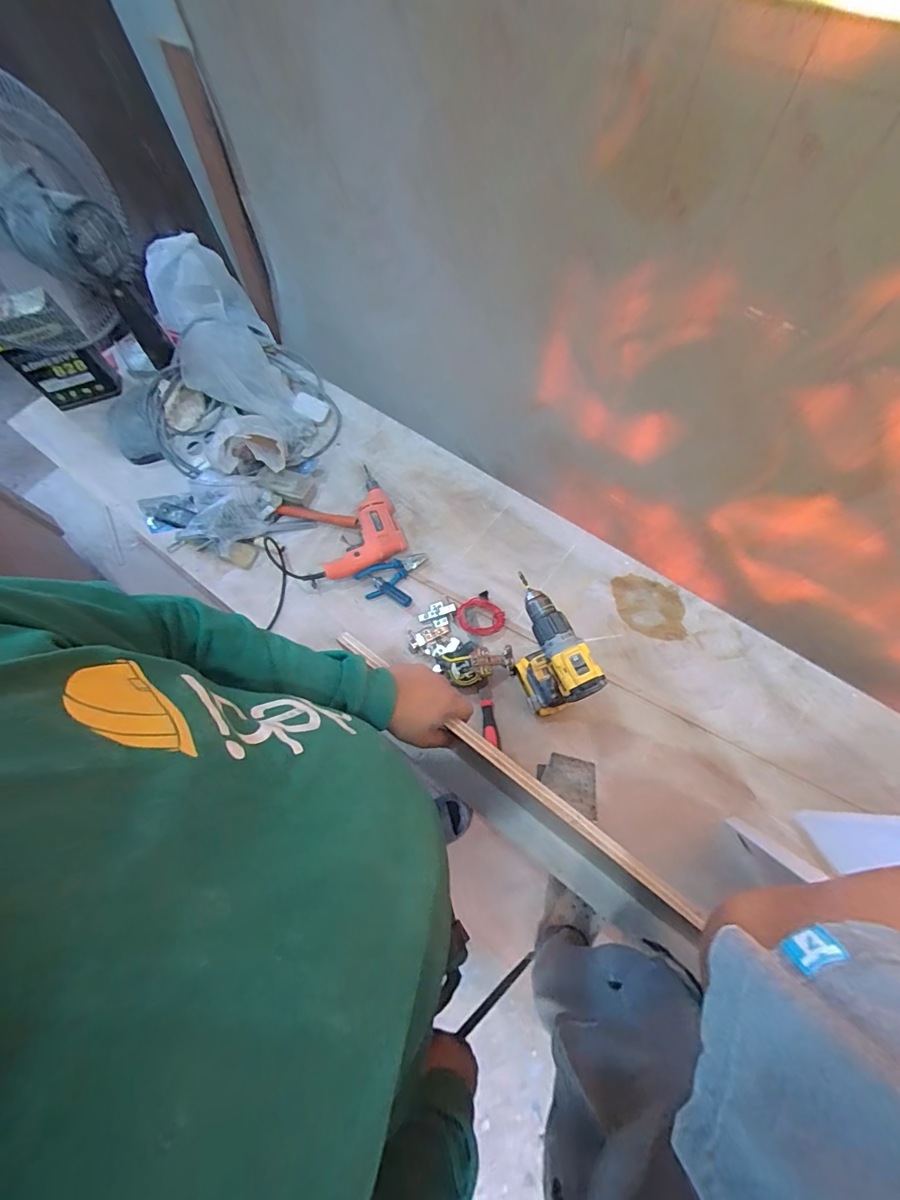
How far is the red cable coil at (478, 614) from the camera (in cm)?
92.3
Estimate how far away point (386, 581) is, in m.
0.961
